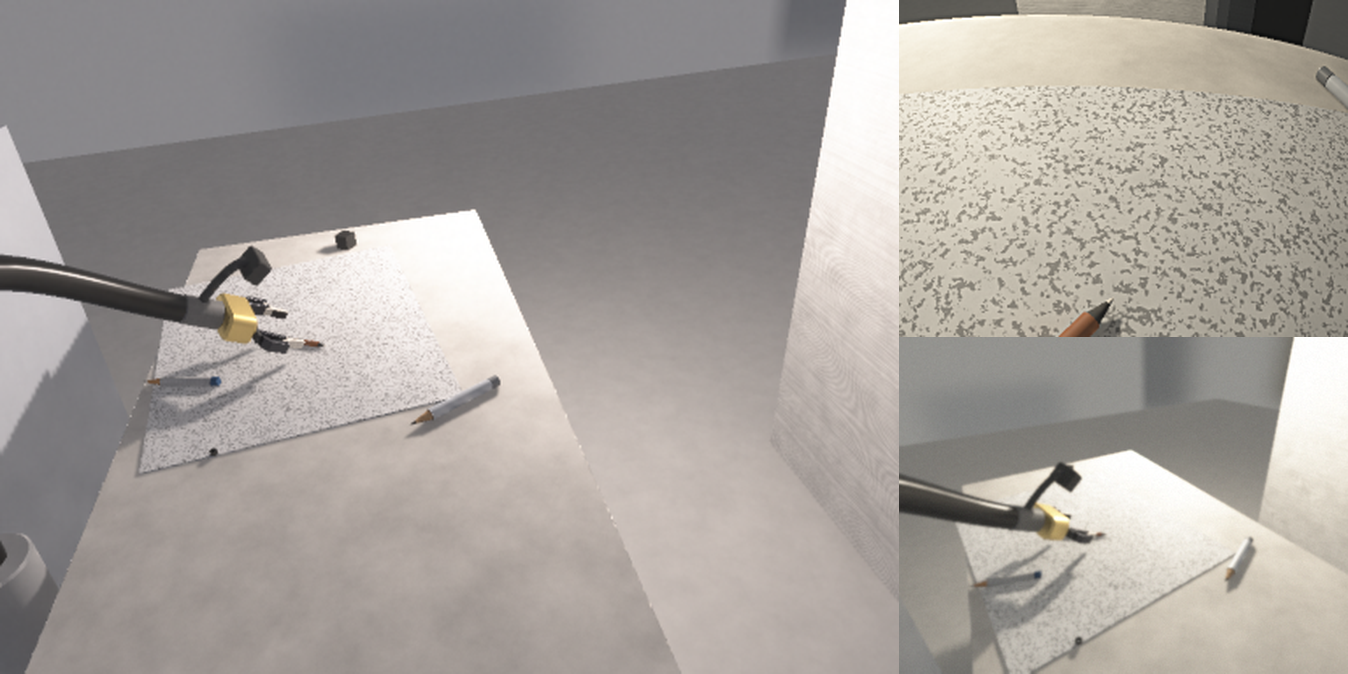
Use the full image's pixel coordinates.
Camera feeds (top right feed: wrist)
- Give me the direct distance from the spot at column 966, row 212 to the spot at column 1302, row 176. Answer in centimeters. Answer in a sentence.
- The vector from the spot at column 966, row 212 to the spot at column 1302, row 176 has a length of 19.9 centimetres.
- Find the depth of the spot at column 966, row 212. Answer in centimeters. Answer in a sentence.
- The spot at column 966, row 212 has a depth from the camera of 17.7 centimetres.
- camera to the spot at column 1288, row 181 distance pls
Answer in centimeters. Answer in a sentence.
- From the look of it, the spot at column 1288, row 181 is 21.0 centimetres from the camera.
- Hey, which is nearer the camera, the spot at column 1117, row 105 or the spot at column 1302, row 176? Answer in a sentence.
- Between the spot at column 1117, row 105 and the spot at column 1302, row 176, the lens is nearest to the spot at column 1302, row 176.
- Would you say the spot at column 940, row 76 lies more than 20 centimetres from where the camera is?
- Yes
